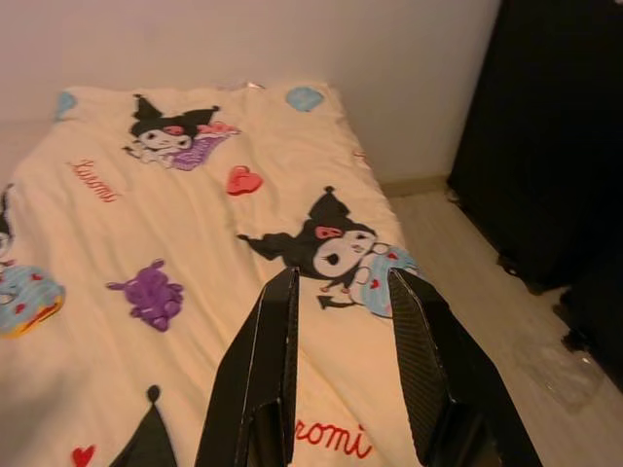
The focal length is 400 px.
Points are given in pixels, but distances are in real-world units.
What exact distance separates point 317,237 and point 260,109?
1.412 ft

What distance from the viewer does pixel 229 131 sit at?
2.779 feet

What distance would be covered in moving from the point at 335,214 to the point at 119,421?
0.393 meters

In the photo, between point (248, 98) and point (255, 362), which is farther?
point (248, 98)

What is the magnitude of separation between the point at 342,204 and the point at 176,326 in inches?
12.20

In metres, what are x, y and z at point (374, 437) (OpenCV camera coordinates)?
(0.065, 0.209, 0.404)

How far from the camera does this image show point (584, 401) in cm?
85.9

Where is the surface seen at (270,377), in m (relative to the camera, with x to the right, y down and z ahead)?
(-0.007, 0.026, 0.071)

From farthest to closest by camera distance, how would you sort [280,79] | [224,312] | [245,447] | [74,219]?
1. [280,79]
2. [74,219]
3. [224,312]
4. [245,447]

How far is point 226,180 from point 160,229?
156mm

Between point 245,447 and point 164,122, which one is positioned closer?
point 245,447

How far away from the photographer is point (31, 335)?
18.87 inches

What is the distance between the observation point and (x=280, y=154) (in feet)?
2.582

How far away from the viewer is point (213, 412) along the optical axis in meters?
0.067

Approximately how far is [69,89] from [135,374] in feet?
2.445

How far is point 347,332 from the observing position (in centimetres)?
47.7

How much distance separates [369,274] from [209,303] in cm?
21.4

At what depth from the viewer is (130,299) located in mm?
527

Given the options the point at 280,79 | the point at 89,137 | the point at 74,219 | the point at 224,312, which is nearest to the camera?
the point at 224,312

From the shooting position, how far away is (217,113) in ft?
2.930

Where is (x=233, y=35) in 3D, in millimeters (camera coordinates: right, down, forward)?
(-173, -443, 902)

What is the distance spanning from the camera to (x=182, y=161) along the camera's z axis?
77.9cm
